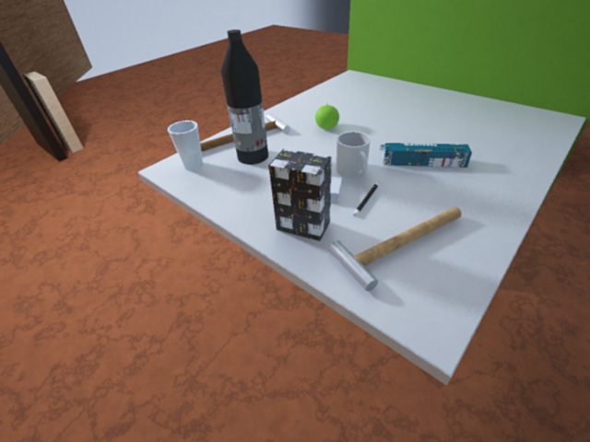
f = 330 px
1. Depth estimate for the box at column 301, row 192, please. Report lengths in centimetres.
Around 60.0 cm
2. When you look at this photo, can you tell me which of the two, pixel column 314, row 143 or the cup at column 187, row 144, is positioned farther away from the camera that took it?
Pixel column 314, row 143
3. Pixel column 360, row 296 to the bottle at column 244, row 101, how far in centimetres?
Around 51.9 cm
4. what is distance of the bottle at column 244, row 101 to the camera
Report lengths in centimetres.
Around 78.3 cm
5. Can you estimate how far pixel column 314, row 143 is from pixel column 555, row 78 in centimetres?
Around 75.1 cm
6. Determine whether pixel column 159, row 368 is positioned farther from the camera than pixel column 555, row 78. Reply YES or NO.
YES
